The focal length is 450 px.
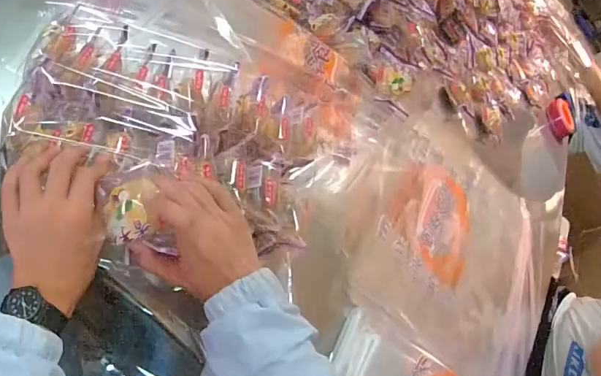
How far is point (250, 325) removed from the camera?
0.372 meters

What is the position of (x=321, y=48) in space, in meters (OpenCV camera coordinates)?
(0.038, -0.195, 0.614)

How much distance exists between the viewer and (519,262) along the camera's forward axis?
0.822 meters

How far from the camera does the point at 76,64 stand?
1.330ft

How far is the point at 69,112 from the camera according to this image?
0.392 meters

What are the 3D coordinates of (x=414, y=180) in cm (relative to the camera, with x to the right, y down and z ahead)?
(18.3, -1.7, 70.2)

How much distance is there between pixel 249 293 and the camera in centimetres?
39.0

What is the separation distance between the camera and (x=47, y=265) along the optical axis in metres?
0.321

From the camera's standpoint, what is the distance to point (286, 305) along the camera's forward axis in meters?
0.398

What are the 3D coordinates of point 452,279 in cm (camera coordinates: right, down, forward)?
(25.5, 13.4, 69.7)

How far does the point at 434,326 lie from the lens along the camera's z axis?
64.8 centimetres

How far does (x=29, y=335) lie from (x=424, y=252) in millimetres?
560

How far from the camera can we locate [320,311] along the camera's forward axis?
1.805 feet
